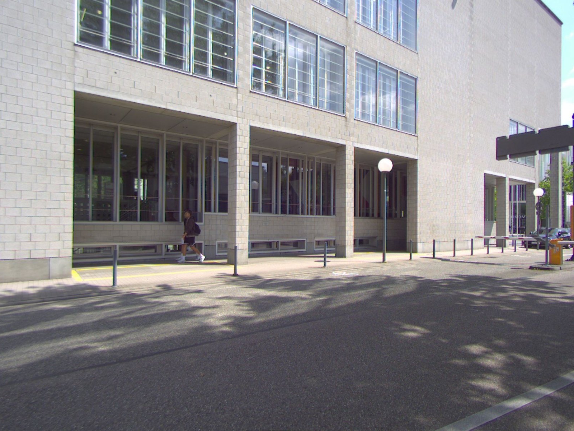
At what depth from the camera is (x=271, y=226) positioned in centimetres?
1623

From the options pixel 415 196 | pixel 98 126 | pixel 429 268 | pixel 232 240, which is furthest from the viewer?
pixel 415 196

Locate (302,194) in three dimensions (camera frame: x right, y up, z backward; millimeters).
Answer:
(785, 1011, -17692)

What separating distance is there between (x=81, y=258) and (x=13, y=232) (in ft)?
10.4

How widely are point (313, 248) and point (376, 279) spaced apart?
8.81m

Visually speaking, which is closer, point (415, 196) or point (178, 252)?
point (178, 252)

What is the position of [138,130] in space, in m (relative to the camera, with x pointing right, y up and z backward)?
(-5.55, 3.03, -13.12)

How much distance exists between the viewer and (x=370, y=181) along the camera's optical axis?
70.6 ft

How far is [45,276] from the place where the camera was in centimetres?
839

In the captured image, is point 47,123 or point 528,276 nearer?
point 47,123

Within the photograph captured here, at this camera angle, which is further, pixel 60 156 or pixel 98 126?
pixel 98 126

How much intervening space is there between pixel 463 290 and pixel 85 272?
8.90m

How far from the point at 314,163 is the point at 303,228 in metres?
3.26

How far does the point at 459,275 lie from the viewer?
374 inches

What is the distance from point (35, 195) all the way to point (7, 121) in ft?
5.79

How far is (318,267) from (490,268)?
5.31 meters

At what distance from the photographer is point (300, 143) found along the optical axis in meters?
16.5

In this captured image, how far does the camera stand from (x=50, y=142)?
8891 millimetres

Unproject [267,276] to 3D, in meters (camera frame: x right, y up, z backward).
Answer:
(-0.52, -1.55, -9.26)

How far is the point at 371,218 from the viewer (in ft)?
67.4

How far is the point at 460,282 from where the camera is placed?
8.34 meters

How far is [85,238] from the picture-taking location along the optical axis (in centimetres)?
1165

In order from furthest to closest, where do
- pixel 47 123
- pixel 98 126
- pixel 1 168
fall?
pixel 98 126 > pixel 47 123 > pixel 1 168
